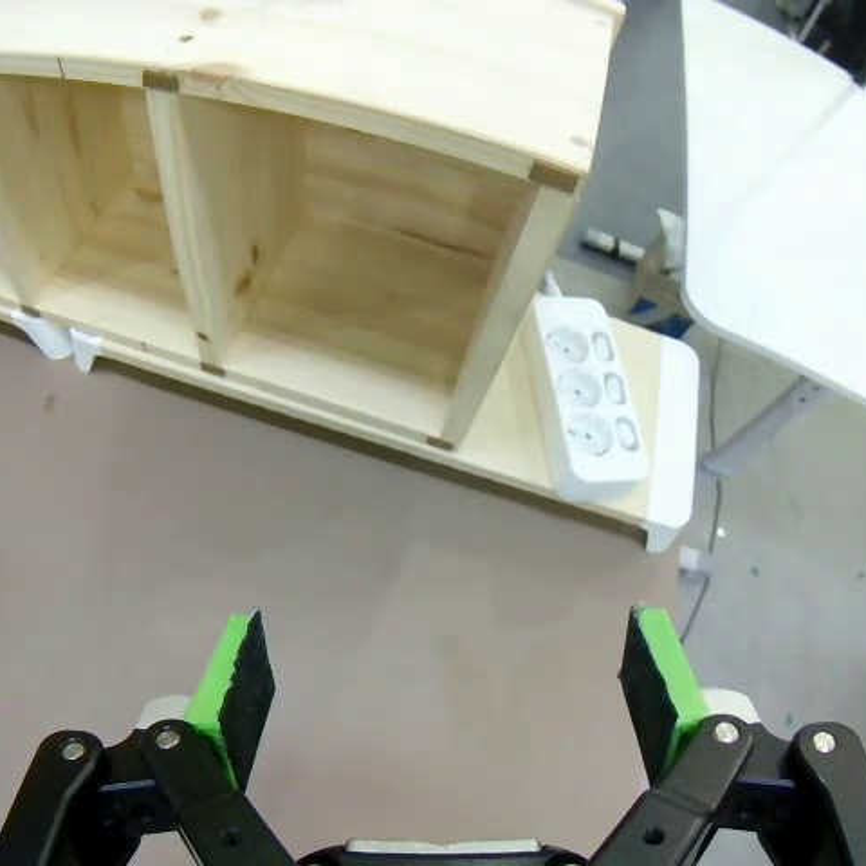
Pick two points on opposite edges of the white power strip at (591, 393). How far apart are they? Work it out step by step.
Real span ≈ 7.9 cm
Edges: (536, 405), (628, 386)
Apparent span = √((628 - 536)² + (405 - 386)²) = 94 px
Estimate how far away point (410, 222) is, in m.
0.555
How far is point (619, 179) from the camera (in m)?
2.124
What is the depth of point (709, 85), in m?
1.019
